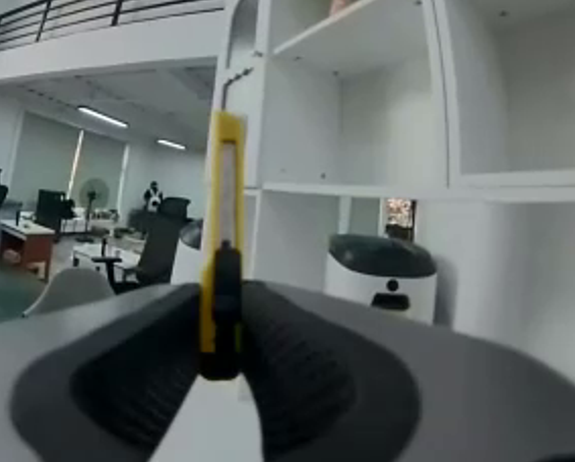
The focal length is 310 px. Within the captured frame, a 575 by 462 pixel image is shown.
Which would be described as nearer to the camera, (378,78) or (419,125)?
(419,125)

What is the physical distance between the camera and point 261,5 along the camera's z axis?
643mm

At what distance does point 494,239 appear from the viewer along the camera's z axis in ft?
3.541

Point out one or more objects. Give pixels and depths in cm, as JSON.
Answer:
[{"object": "knife", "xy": [220, 241], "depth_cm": 12.0}]

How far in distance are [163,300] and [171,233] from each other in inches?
83.92

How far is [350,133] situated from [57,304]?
1410mm

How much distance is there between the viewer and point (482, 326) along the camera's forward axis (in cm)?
112.7

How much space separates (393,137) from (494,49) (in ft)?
0.952

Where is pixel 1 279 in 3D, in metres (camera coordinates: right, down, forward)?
(-2.916, 0.752, 2.512)

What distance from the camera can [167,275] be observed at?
6.136ft

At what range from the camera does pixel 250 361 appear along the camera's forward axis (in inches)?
4.70

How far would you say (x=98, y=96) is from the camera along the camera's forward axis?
152.73 inches

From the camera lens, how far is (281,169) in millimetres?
698

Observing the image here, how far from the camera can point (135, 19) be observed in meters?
2.446

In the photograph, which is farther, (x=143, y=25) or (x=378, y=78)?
(x=143, y=25)

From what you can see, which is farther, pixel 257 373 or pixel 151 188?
pixel 151 188

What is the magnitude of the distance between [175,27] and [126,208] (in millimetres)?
4871

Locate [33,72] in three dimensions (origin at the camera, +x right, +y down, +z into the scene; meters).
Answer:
(-3.020, -1.709, 2.522)
